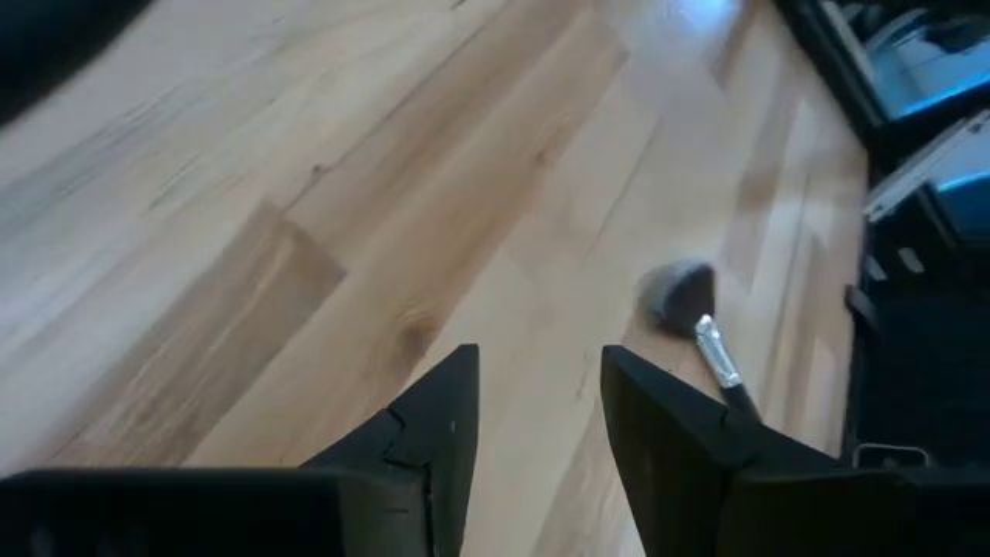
Prompt: How far is it from the fingertips to the brush?
Response: 229 mm

Prompt: From the wrist camera view, is the silver ferrule on the gripper's left side? (yes/no)
Response: No

Prompt: How far is it, along the gripper's heading, from the fingertips to the silver ferrule?
Response: 193 mm

